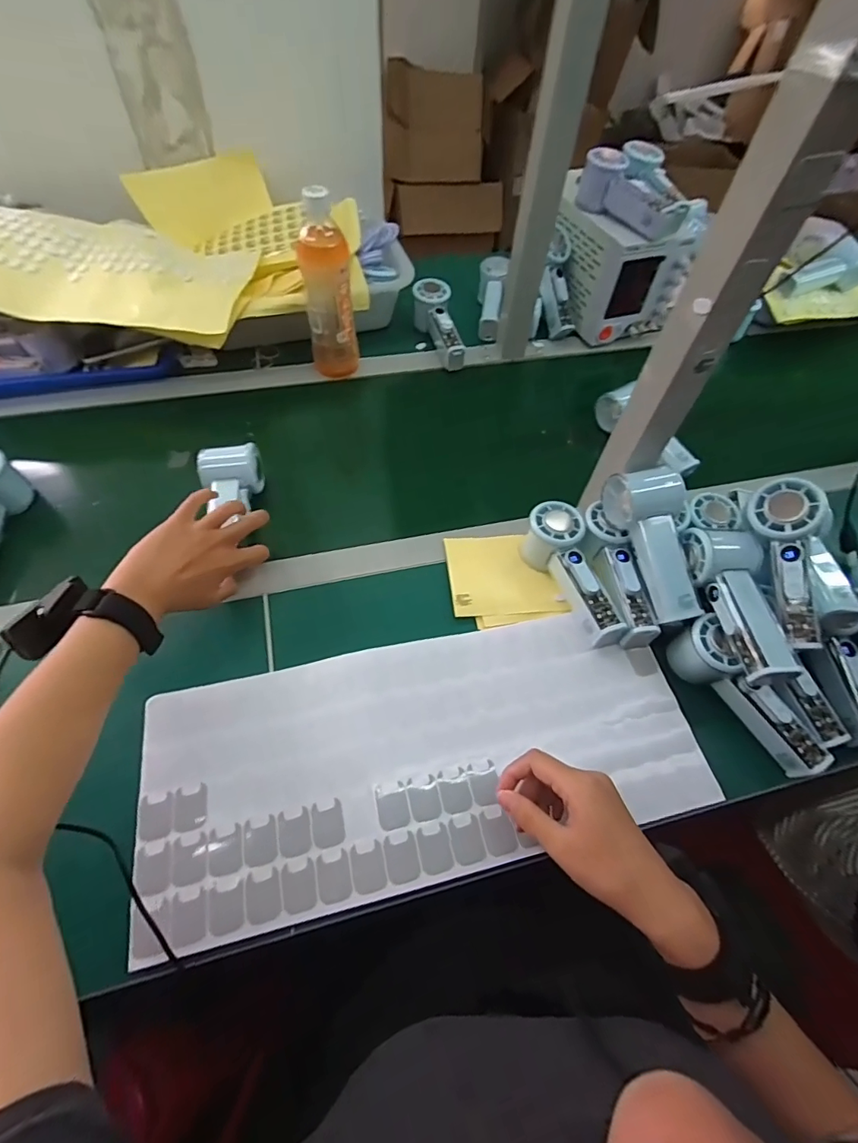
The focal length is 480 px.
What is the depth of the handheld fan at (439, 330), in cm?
74.9
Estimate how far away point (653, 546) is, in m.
0.448
